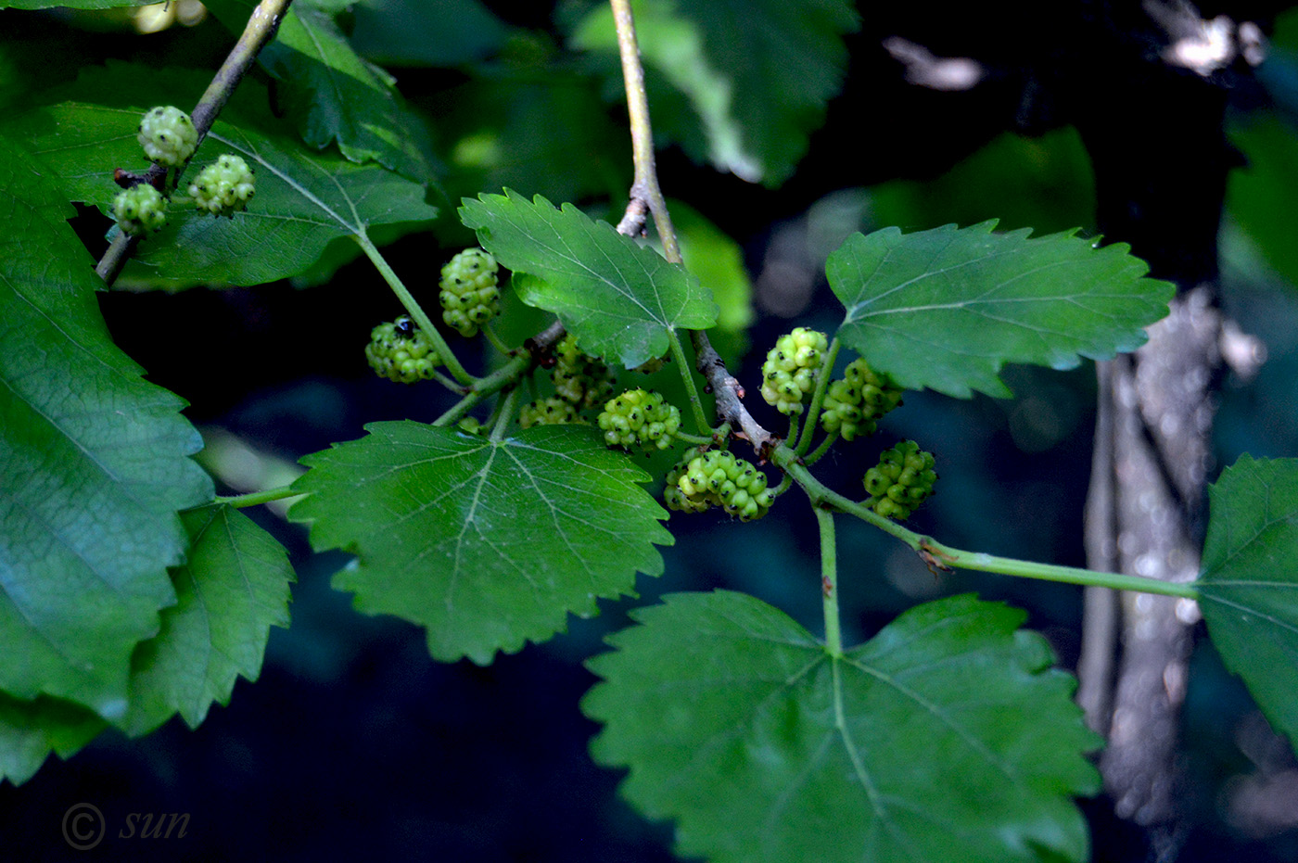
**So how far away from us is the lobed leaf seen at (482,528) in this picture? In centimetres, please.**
Estimated at 17.6 centimetres.

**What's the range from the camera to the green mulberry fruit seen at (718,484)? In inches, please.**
Looks like 6.9 inches.

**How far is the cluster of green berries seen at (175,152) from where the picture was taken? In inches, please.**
7.1 inches.

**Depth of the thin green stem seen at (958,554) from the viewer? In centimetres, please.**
Estimated at 17.6 centimetres.

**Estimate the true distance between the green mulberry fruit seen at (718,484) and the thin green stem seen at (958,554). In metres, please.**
Straight line: 0.039 metres.

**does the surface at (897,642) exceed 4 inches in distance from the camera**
Yes

